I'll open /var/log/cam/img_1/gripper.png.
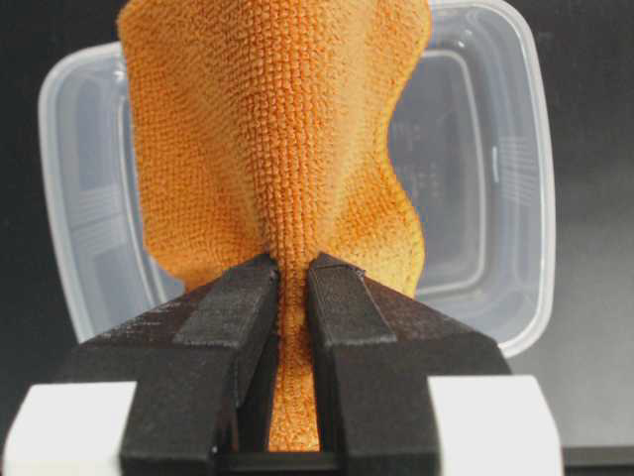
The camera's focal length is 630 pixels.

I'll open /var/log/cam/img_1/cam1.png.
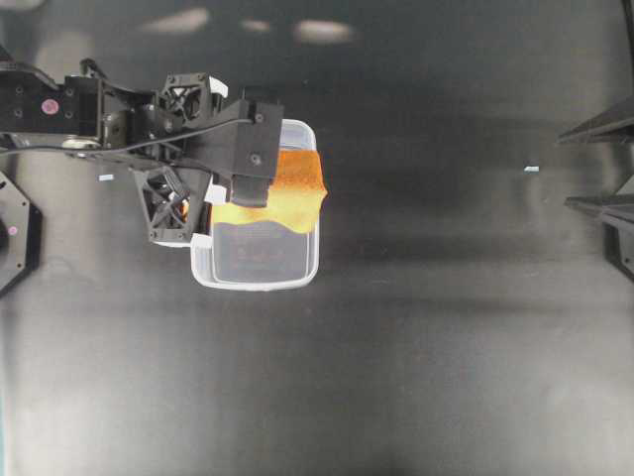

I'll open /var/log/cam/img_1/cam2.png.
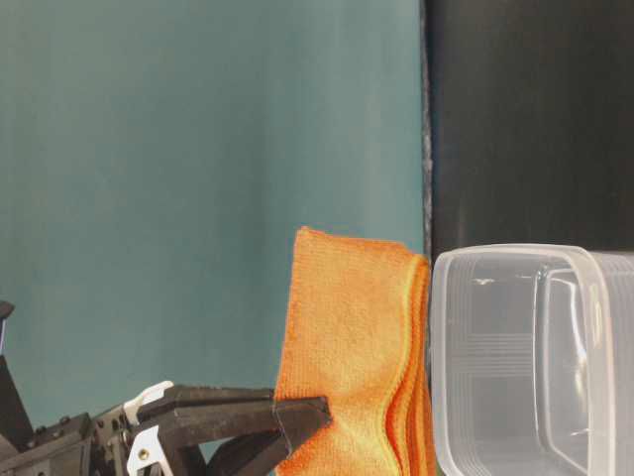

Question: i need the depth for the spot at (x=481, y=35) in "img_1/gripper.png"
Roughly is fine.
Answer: approx. 29 cm

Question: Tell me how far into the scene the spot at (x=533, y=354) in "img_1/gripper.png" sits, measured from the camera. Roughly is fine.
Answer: approx. 34 cm

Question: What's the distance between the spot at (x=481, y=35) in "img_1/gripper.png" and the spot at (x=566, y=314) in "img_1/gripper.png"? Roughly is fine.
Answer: approx. 15 cm

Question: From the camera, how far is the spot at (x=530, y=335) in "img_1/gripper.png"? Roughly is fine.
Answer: approx. 28 cm

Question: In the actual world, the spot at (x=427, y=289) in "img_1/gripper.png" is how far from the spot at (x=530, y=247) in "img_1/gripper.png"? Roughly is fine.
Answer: approx. 6 cm

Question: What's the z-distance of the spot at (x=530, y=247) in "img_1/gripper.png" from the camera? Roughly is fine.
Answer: approx. 30 cm

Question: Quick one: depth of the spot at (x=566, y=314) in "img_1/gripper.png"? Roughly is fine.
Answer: approx. 34 cm

